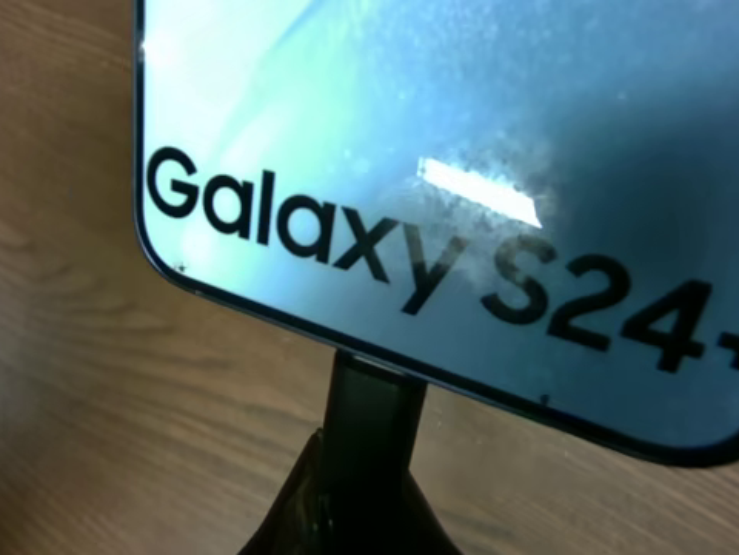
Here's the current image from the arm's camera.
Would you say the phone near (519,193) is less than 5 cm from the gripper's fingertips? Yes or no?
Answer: No
